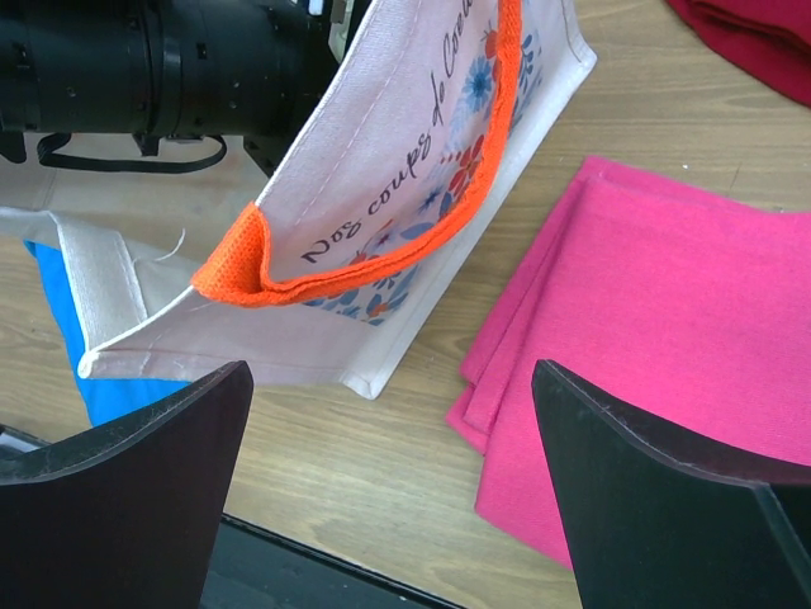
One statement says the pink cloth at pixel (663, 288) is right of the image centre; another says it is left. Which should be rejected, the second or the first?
the second
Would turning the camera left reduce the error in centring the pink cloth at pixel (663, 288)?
no
